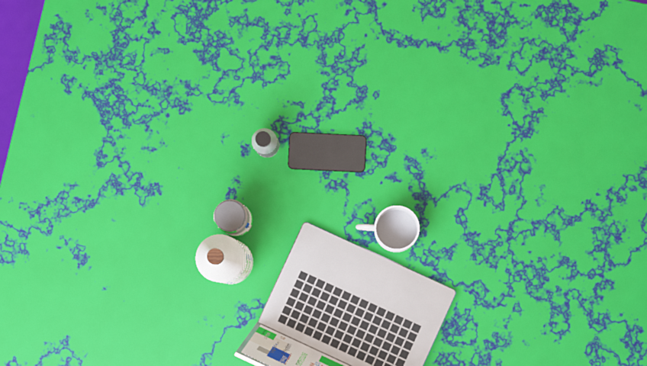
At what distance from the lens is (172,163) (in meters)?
3.156

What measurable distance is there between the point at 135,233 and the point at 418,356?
617mm

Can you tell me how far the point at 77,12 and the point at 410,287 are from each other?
0.877 metres

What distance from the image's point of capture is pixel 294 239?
10.284ft

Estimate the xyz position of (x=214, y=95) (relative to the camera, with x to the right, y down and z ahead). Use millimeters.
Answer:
(-221, -176, 3165)

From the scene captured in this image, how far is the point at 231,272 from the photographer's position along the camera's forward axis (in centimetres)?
288.7

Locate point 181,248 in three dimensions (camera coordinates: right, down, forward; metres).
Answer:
(-0.285, 0.131, 3.141)

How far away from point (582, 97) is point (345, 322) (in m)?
0.655

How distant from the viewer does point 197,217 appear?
10.319ft

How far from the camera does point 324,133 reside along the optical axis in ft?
10.336

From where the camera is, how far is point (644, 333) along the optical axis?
3095 millimetres

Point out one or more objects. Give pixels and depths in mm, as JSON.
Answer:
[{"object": "phone", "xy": [326, 152], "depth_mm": 3139}, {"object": "laptop", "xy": [346, 309], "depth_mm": 3108}]

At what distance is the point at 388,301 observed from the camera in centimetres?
310.6

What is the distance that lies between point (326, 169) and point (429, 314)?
35.4cm

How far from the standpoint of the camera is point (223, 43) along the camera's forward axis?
3173mm
